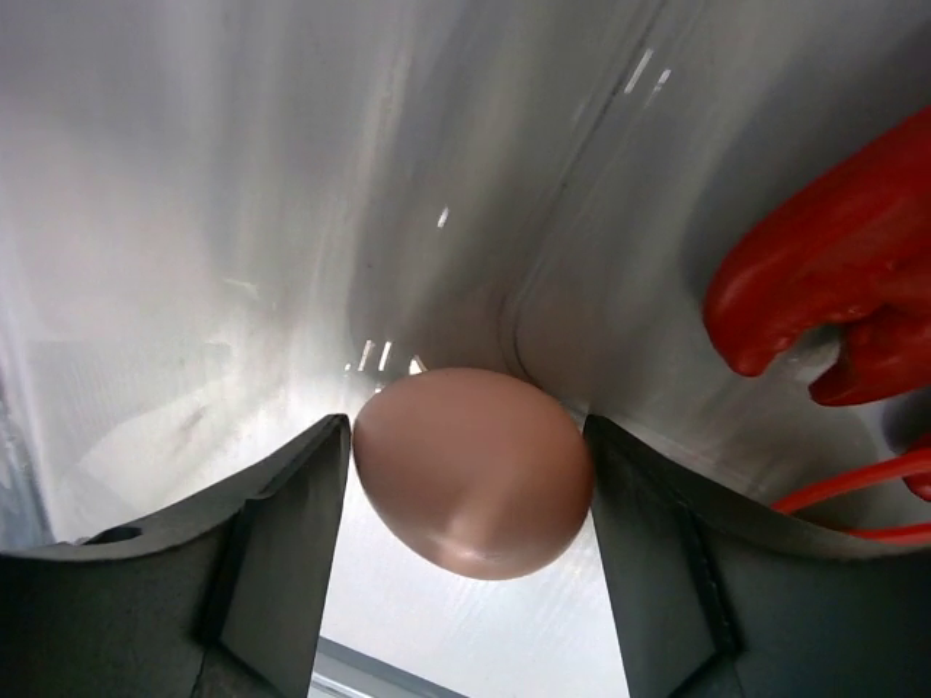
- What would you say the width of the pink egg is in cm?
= 5.0
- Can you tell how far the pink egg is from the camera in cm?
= 12.3
